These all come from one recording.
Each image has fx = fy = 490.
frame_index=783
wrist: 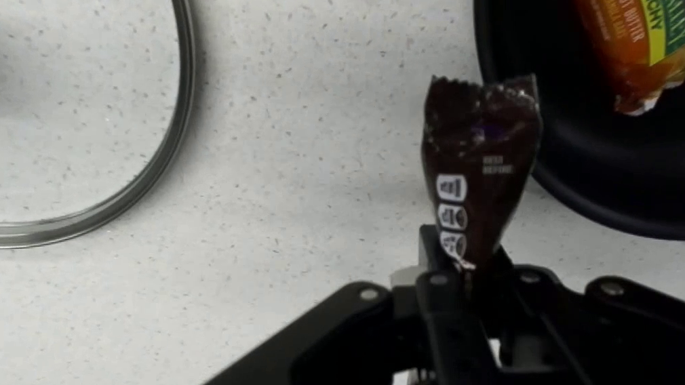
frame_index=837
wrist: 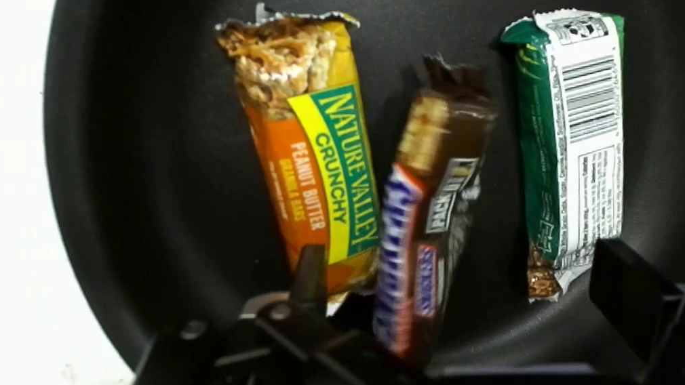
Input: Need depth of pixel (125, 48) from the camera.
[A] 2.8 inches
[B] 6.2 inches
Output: B
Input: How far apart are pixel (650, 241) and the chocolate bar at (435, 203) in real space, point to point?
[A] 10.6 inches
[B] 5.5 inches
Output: B
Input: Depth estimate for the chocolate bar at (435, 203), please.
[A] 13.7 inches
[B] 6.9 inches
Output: B
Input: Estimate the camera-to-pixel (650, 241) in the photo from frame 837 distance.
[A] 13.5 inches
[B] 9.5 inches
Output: B
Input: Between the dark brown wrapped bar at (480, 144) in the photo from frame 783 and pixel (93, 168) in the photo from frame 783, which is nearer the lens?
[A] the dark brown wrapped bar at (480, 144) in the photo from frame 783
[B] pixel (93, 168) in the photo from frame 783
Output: A
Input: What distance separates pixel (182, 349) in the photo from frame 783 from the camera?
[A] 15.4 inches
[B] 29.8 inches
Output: A
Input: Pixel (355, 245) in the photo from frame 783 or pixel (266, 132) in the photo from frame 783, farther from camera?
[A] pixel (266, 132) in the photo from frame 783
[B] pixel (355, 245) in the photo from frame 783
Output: B
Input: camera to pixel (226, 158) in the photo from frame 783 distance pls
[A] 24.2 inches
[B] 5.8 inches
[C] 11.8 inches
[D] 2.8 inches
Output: C
